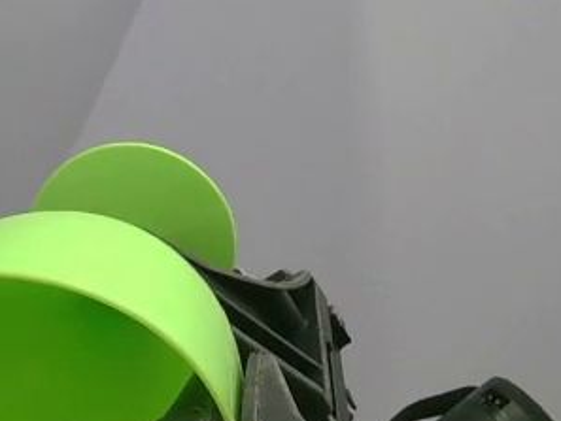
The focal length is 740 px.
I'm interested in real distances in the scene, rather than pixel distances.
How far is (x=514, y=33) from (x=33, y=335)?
0.724 meters

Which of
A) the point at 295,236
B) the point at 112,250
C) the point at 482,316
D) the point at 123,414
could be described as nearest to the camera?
the point at 112,250

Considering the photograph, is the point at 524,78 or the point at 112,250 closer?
the point at 112,250

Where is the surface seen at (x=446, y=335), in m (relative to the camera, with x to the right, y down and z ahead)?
(0.178, 0.134, 0.784)

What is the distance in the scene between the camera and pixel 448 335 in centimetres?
78.4

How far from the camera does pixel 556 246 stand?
758mm

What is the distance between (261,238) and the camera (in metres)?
0.861

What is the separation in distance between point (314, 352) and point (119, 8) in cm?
74.9

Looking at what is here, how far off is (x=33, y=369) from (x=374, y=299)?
0.668 meters

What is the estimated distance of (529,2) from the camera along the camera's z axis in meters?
0.788

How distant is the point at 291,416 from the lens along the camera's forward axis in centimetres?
10.7

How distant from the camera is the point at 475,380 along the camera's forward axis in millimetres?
771

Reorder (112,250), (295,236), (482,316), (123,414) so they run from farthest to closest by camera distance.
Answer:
(295,236) > (482,316) > (123,414) > (112,250)

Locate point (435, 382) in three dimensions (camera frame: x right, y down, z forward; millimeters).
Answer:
(166, 185, 784)

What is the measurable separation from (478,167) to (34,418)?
0.685m

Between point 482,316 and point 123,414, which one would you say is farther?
point 482,316

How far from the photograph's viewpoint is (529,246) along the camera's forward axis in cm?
76.6

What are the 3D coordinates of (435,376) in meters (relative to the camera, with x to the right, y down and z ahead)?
(0.166, 0.179, 0.785)

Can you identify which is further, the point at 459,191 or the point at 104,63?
the point at 104,63

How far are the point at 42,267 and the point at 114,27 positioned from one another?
861 mm

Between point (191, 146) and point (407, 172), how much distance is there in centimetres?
26.2

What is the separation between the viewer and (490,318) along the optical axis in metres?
0.773

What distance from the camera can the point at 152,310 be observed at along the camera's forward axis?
115 mm
